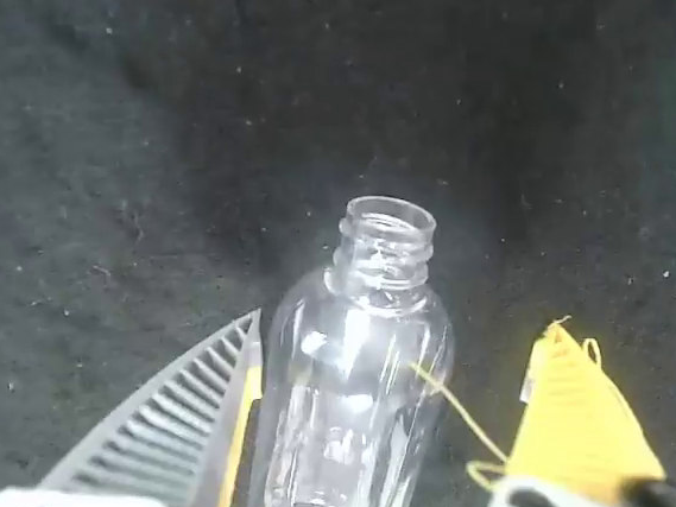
please estimate depth for the spot at column 276, row 182
[centimeters] 12.2
What distance separates the black desk at column 138, row 114 from the camera, in centimeters? 11.2
the camera and the spot at column 642, row 357 less than 9 centimeters apart? no
depth from camera for the spot at column 36, row 245
[centimeters] 12.3
what depth is the spot at column 295, row 216 at
[centimeters] 12.7
Checking: how far is the black desk at column 138, row 114 from the spot at column 295, row 216, in centimeters? 4.0
Say the depth of the spot at column 572, row 50. [centimeters] 11.7
From where this photo was taken, how far away is the spot at column 251, row 183, in centimeters? 12.2
